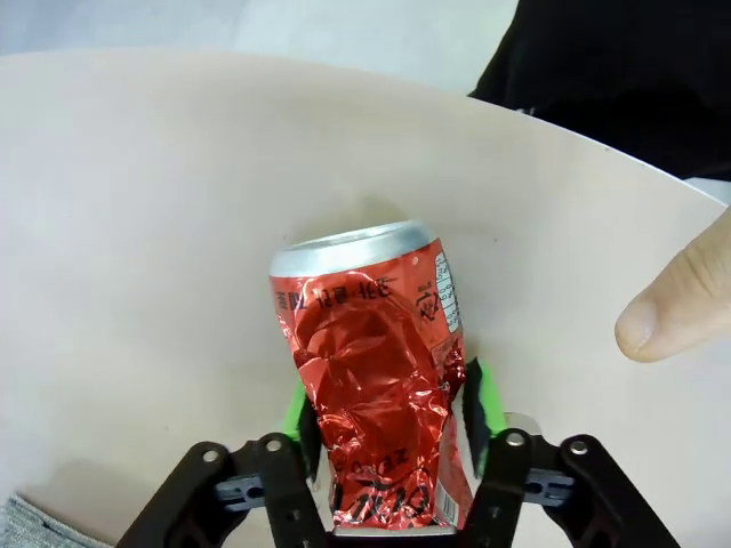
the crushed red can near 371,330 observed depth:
10.8 centimeters
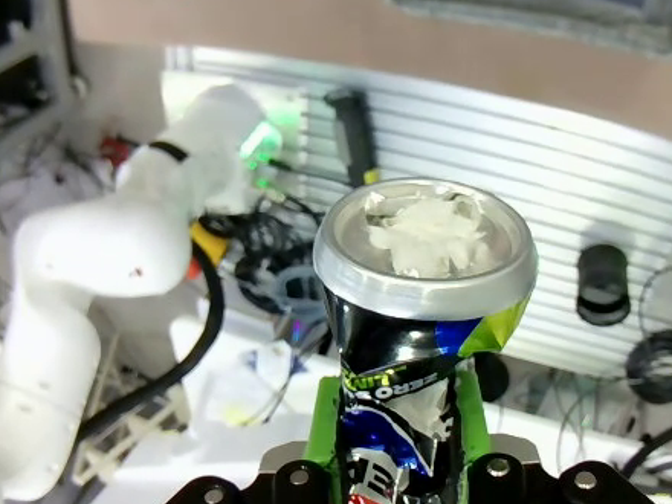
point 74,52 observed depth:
178.6 centimeters
